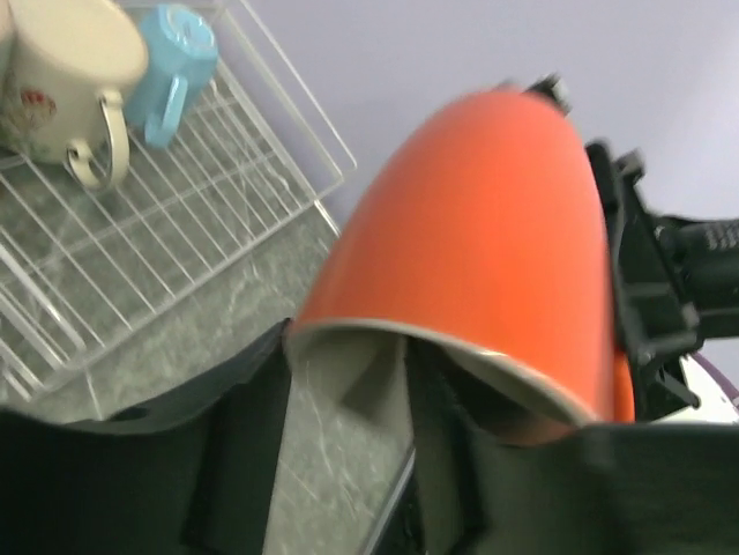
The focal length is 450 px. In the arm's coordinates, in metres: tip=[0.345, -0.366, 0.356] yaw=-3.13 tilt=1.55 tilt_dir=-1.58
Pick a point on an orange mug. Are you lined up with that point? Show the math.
Orange mug: at (470, 251)
Where the gripper would land if lowered straight down: (350, 334)
Error right in the image: about -0.001 m
Error up in the image: about 0.003 m
Image right, in the arm's axes = (cos(yaw), sin(yaw)) = (cos(-3.13), sin(-3.13)) = (-1.000, -0.012)
Image up, in the arm's axes = (-sin(yaw), cos(yaw)) = (0.012, -1.000)
Move = error right * image right + error up * image up = -0.001 * (-1.000, -0.012) + 0.003 * (0.012, -1.000) = (0.001, -0.003) m
Target = tip + move = (0.345, -0.366) + (0.001, -0.003) = (0.346, -0.369) m
Length of the move = sqrt(0.001^2 + (-0.003)^2) = 0.003 m
Lined up (within 0.02 m)? 0.003 < 0.02, so yes
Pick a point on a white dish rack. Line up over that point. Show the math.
White dish rack: at (96, 265)
Where the gripper would land if lowered straight down: (350, 334)
Error right in the image: about -0.045 m
Error up in the image: about 0.195 m
Image right, in the arm's axes = (cos(yaw), sin(yaw)) = (cos(-3.13), sin(-3.13)) = (-1.000, -0.012)
Image up, in the arm's axes = (-sin(yaw), cos(yaw)) = (0.012, -1.000)
Move = error right * image right + error up * image up = -0.045 * (-1.000, -0.012) + 0.195 * (0.012, -1.000) = (0.047, -0.194) m
Target = tip + move = (0.345, -0.366) + (0.047, -0.194) = (0.392, -0.560) m
Length of the move = sqrt(0.047^2 + (-0.194)^2) = 0.200 m
Lined up before the move (within 0.02 m)? 0.200 >= 0.02, so no
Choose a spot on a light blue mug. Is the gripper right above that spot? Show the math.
Light blue mug: at (180, 41)
Where the gripper would land if lowered straight down: (350, 334)
Error right in the image: about -0.080 m
Error up in the image: about 0.341 m
Image right, in the arm's axes = (cos(yaw), sin(yaw)) = (cos(-3.13), sin(-3.13)) = (-1.000, -0.012)
Image up, in the arm's axes = (-sin(yaw), cos(yaw)) = (0.012, -1.000)
Move = error right * image right + error up * image up = -0.080 * (-1.000, -0.012) + 0.341 * (0.012, -1.000) = (0.084, -0.340) m
Target = tip + move = (0.345, -0.366) + (0.084, -0.340) = (0.429, -0.706) m
Length of the move = sqrt(0.084^2 + (-0.340)^2) = 0.350 m
Lined up (within 0.02 m)? 0.350 >= 0.02, so no
